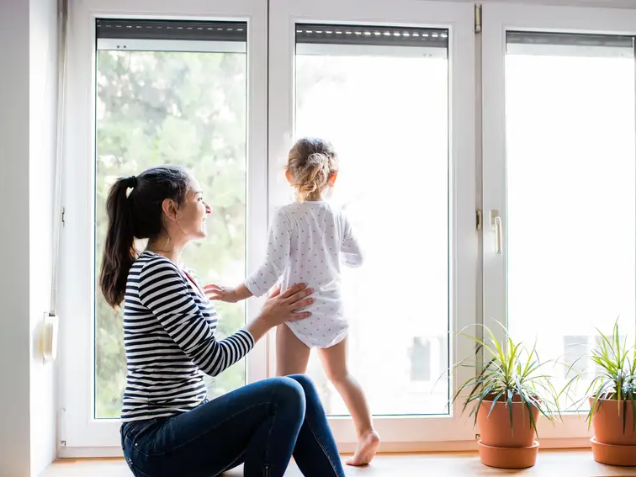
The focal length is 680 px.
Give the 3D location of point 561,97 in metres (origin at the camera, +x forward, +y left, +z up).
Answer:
(2.36, -0.86, 0.50)

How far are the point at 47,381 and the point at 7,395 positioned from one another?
0.16 metres

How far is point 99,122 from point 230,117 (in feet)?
1.40

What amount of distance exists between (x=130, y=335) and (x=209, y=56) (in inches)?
40.2

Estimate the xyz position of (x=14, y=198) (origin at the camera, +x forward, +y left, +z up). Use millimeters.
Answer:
(2024, 875, 117)

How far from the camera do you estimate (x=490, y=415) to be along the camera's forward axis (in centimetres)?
209

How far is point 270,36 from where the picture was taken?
2275 millimetres

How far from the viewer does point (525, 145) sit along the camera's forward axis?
7.73ft

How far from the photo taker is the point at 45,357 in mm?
2090

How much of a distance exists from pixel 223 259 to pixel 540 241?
110 cm

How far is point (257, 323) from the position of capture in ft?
6.27

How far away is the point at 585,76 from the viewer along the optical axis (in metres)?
2.37

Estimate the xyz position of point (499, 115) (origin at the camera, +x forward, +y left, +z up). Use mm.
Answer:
(2313, -624, 423)

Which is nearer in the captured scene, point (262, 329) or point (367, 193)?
point (262, 329)

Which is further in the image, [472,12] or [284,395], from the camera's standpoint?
[472,12]

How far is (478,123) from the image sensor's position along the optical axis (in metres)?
2.33

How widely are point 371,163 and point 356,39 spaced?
43 centimetres

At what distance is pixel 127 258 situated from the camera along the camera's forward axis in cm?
182

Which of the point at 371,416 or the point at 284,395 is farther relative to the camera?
the point at 371,416

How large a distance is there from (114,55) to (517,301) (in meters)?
1.60

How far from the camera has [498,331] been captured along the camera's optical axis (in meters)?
2.31
